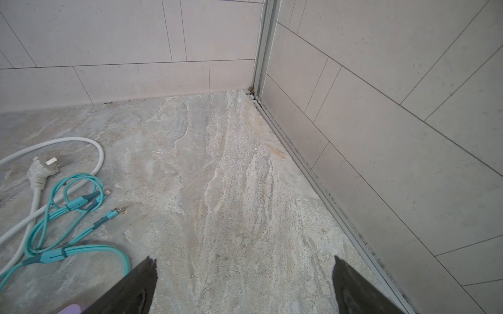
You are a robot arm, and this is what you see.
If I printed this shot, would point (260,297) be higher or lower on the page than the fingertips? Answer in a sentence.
Point (260,297) is lower in the shot.
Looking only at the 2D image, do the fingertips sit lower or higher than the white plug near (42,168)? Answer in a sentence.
In the 2D image, the fingertips appear lower than the white plug near (42,168).
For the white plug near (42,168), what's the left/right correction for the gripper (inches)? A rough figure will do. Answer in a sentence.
To be in line with the white plug near (42,168), the fingertips should slide 13 in left.
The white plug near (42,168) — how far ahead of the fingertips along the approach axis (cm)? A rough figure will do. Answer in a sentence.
Along the gripper's pointing direction, the white plug near (42,168) lies ahead of the fingertips by 20 cm.
